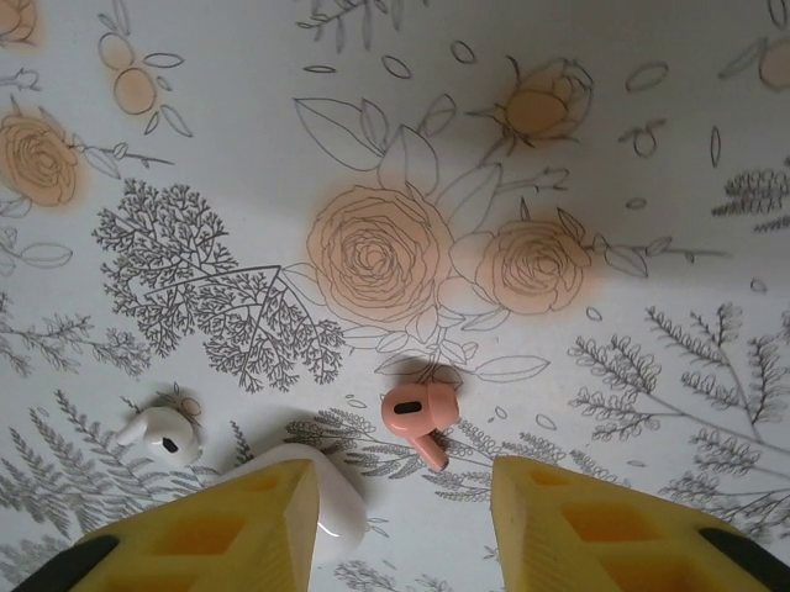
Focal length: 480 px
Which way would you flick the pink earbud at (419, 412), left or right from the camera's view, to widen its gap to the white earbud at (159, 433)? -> right
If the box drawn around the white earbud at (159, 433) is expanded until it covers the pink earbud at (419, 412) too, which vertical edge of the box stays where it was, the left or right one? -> left
